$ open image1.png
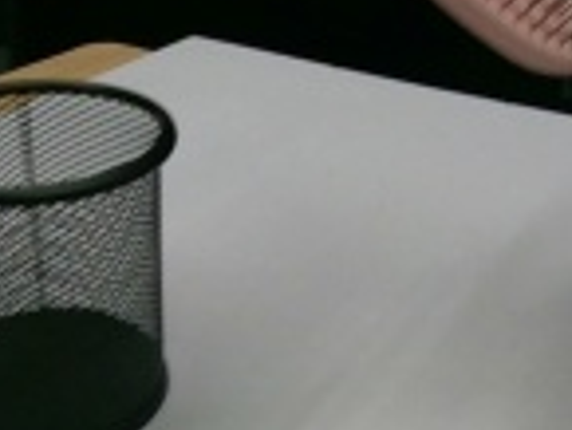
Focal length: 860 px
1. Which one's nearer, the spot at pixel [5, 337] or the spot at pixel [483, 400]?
The closer one is the spot at pixel [5, 337].
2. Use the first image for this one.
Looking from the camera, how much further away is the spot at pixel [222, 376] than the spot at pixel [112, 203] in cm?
About 7.4 cm further away.
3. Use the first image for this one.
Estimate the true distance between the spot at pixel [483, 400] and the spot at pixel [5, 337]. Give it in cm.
17.1 cm
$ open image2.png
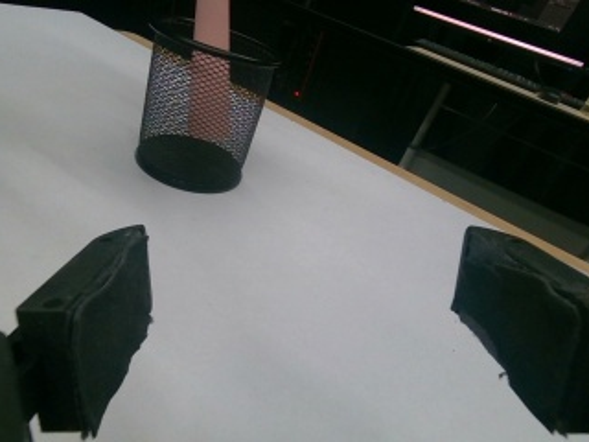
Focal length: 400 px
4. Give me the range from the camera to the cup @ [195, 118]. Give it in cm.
I'd estimate 25.6 cm.
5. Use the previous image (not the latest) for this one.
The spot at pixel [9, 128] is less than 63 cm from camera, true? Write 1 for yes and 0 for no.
1
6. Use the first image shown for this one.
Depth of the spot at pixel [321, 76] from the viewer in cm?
About 61.7 cm from the camera.
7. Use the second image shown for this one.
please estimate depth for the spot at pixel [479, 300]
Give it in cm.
Maybe 8.7 cm.
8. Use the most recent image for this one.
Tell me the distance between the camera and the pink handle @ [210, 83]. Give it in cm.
The depth is 24.4 cm.
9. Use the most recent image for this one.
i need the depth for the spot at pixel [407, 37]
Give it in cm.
Estimated at 151.5 cm.
